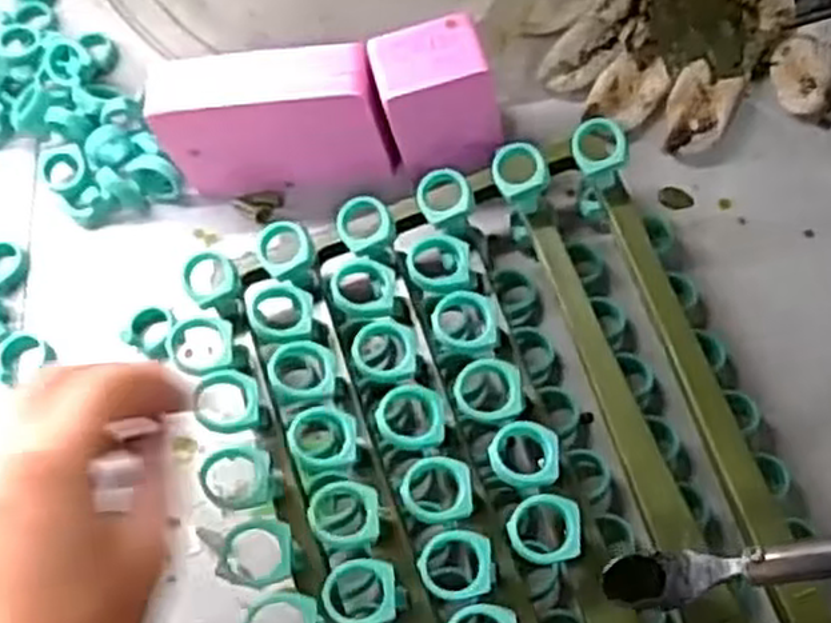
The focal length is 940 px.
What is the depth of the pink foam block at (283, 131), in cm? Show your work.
Edges: (152, 133), (381, 114)
True size: about 11.6 cm
Size in the image = sqrt((381 - 152)^2 + (133 - 114)^2) = 230 px
Distance from the camera = focal length * true size / size in the image = 940 * 11.6 / 230 = 47.4 cm
